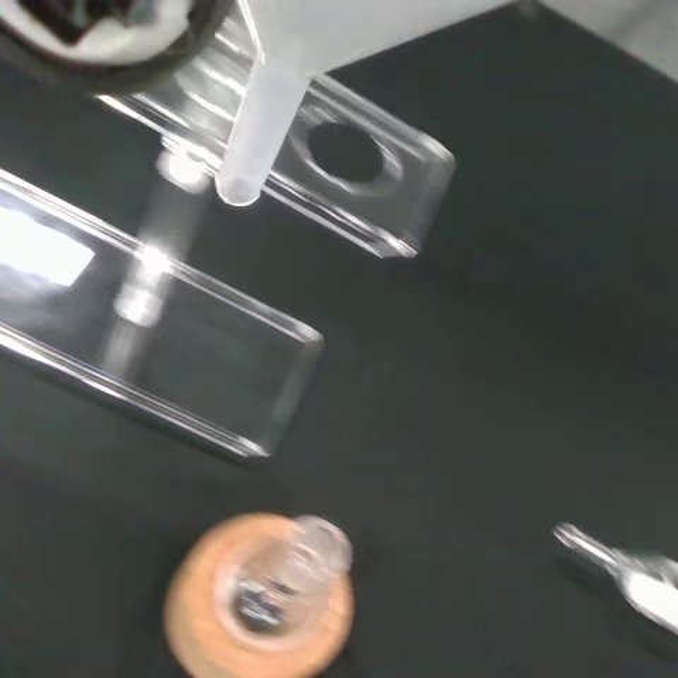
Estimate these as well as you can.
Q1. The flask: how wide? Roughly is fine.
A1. 42 millimeters wide.

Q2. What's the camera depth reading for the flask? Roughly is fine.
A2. 380 millimeters from the camera.

